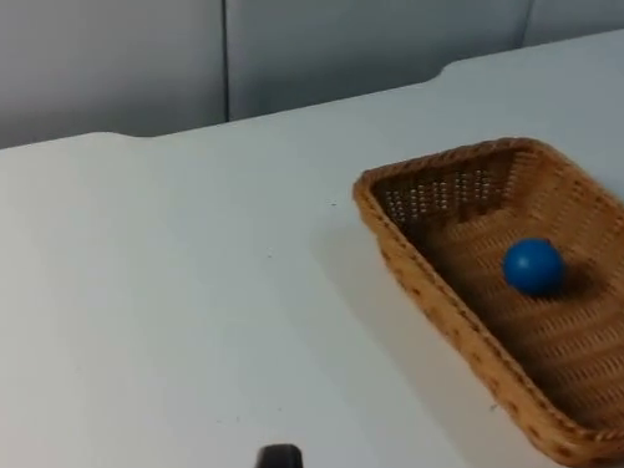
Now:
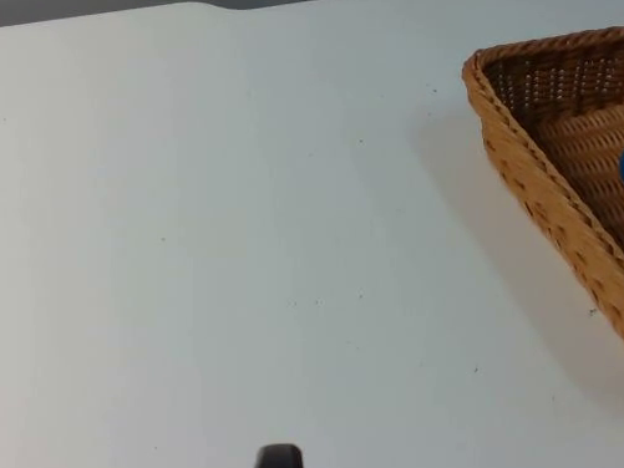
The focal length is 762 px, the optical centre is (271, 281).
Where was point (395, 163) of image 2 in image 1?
[301, 277]
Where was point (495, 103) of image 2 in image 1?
[383, 221]
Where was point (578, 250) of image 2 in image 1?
[473, 351]
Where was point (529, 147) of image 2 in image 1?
[417, 260]
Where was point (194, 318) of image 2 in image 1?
[115, 449]
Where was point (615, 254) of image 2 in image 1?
[503, 356]
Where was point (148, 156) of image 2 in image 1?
[63, 287]
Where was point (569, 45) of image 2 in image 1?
[447, 161]
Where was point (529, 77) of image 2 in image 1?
[414, 191]
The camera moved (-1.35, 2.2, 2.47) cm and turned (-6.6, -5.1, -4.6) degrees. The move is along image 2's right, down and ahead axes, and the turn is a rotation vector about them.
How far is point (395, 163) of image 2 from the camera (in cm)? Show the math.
Same point in image 1: (301, 277)
Lens distortion: small
Corrected for the turn = (301, 277) rotated by (6.6, 5.1, 4.6) degrees = (374, 194)
Shift in y = 194 − 163 = 31 px
Pixels from centre = 194 − 281 = -87 px
Depth = (focal length × move down − pixels from centre × move ahead) ÷ shift = (762 × 2.2 − (-87) × 2.47) ÷ 31 = (1676.4 − (-214.89)) ÷ 31 = 1891.29 ÷ 31 = 61.0 cm
